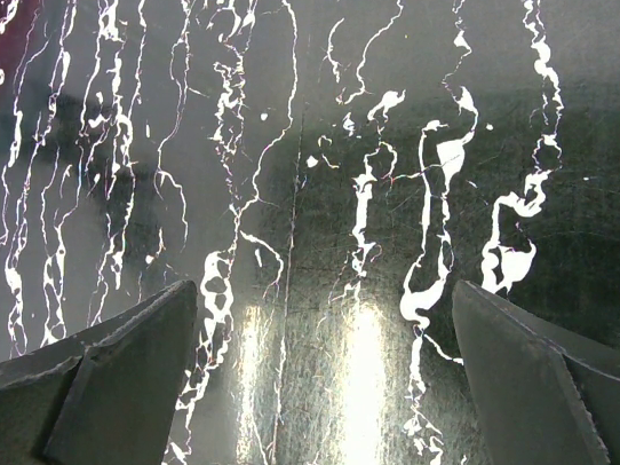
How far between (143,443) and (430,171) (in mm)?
177

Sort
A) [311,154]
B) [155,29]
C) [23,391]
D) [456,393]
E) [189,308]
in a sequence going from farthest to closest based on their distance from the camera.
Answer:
[155,29]
[311,154]
[456,393]
[189,308]
[23,391]

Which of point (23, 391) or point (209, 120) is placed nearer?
point (23, 391)

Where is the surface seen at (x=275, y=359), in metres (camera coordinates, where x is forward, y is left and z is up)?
(0.254, 0.020, -0.071)

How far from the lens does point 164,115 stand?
327 millimetres

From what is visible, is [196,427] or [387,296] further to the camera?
[196,427]

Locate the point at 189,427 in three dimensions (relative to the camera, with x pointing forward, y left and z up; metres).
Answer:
(0.275, 0.074, -0.119)

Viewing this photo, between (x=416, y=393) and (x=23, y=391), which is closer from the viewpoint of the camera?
(x=23, y=391)

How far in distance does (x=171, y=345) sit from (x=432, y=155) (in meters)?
0.161

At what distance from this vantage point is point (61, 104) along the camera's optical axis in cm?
38.9

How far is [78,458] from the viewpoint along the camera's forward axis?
8.1 centimetres

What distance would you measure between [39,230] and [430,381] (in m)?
0.334

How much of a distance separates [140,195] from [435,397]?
24.0cm

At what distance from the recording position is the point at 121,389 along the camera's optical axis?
97 mm

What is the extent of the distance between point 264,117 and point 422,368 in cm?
17.5

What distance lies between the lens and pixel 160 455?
0.119 m

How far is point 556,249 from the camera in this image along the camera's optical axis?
0.195 m

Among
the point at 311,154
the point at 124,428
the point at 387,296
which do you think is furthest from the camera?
the point at 311,154

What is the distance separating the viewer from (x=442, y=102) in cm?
23.0

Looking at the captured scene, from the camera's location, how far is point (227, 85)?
30.2cm

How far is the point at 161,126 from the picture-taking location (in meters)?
0.326

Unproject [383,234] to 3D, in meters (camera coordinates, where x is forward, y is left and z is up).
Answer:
(0.234, -0.039, -0.001)

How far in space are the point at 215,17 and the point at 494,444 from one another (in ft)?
1.024
